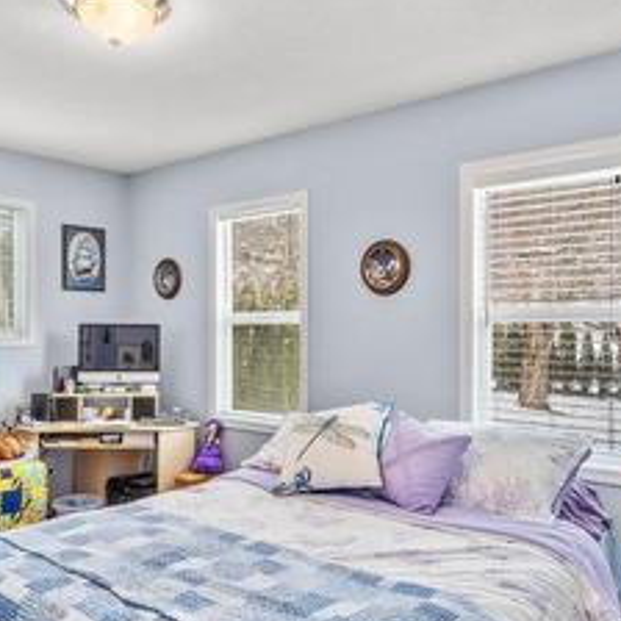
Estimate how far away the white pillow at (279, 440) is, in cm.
320.1
